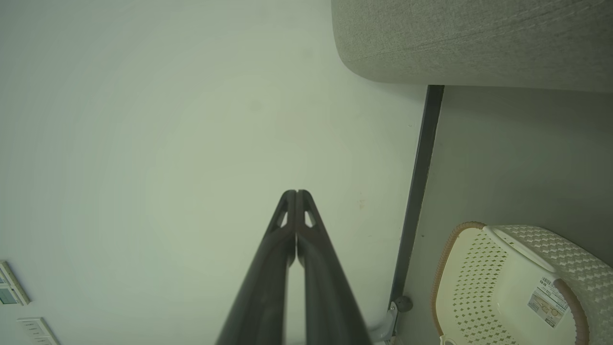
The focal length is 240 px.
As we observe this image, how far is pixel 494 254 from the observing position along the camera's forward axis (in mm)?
480

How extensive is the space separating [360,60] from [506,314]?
2.017ft

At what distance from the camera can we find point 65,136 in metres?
0.510

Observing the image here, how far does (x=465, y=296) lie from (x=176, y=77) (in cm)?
81.6

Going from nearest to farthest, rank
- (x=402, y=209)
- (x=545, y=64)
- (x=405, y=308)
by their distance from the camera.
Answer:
(x=545, y=64), (x=402, y=209), (x=405, y=308)

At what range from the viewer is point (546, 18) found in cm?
12.0

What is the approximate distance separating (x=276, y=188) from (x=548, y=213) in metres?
0.595

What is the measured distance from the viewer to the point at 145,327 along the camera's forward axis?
0.813 metres

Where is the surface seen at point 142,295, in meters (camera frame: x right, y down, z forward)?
(-0.536, 0.342, 0.746)

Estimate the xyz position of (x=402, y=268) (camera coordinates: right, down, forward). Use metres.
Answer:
(0.366, 0.300, 0.898)

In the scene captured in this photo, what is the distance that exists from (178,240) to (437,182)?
2.567 feet

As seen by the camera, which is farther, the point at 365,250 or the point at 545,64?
the point at 365,250

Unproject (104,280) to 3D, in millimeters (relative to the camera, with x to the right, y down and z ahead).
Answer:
(-621, 276, 693)

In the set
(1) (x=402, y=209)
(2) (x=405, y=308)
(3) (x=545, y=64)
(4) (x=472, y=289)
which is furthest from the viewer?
(2) (x=405, y=308)

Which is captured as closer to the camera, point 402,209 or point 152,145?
point 152,145

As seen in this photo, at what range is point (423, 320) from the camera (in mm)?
831

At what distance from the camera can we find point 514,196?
471 mm

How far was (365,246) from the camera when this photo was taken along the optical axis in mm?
828

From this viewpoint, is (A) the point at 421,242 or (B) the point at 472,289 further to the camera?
(A) the point at 421,242

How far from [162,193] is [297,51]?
0.495 meters

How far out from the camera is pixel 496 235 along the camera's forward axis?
363 mm

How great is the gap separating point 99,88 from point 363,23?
553 millimetres

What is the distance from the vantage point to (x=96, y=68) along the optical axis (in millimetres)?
472
